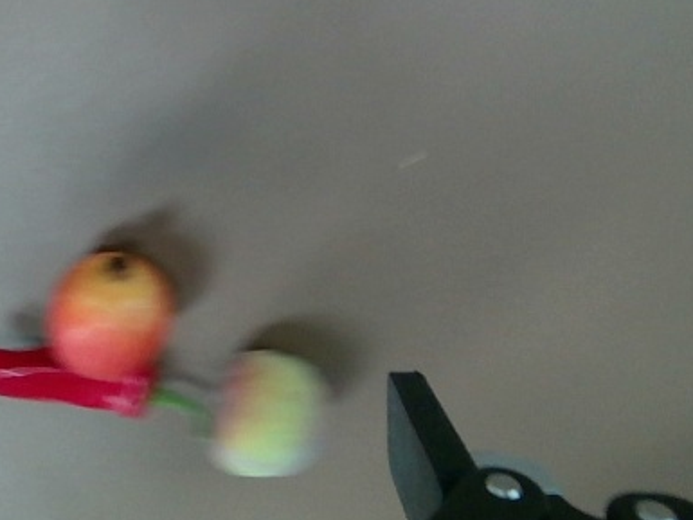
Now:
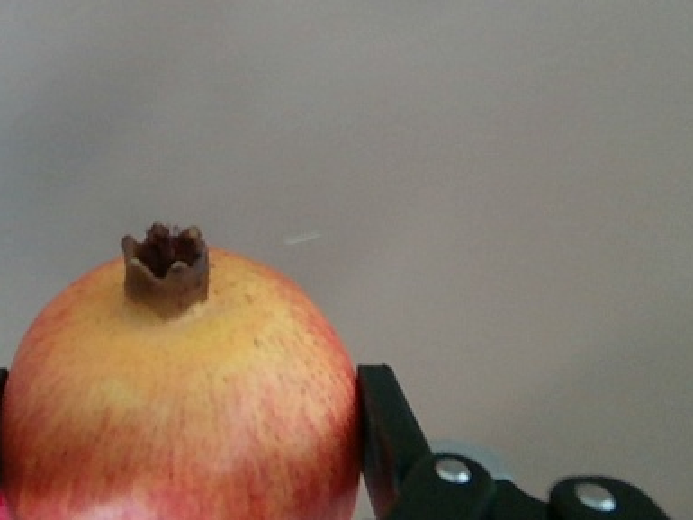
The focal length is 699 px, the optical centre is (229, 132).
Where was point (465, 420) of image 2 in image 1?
[573, 361]
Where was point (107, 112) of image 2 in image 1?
[249, 19]
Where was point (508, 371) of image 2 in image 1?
[624, 316]
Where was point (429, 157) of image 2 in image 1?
[554, 84]
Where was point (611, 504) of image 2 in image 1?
on the gripper
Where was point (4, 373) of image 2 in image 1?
on the gripper
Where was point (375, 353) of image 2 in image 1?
[485, 279]
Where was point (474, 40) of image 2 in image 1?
out of view
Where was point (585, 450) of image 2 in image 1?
out of view
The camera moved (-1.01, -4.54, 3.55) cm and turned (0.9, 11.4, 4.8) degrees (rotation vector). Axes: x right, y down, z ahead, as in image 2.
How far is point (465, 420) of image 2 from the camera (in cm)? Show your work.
Same point in image 1: (573, 361)
Lens distortion: small
Without the rotation = (573, 361) rotated by (-0.9, -11.4, -4.8) degrees = (432, 334)
Disparity in y = 334 − 420 = -86 px
Pixels from centre = 334 − 132 = 202 px
Depth = (focal length × move down − pixels from centre × move ahead) ÷ disparity = (699 × (-4.54) − 202 × 3.55) ÷ (-86) = (-3173.46 − 717.1) ÷ (-86) = -3890.56 ÷ (-86) = 45.2 cm
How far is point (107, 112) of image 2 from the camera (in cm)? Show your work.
Same point in image 1: (249, 19)
Lens distortion: small
Without the rotation = (249, 19) rotated by (-0.9, -11.4, -4.8) degrees = (100, 33)
Disparity in y = 33 − 112 = -79 px
Pixels from centre = 33 − 132 = -99 px
Depth = (focal length × move down − pixels from centre × move ahead) ÷ disparity = (699 × (-4.54) − (-99) × 3.55) ÷ (-79) = (-3173.46 − (-351.45)) ÷ (-79) = -2822.01 ÷ (-79) = 35.7 cm
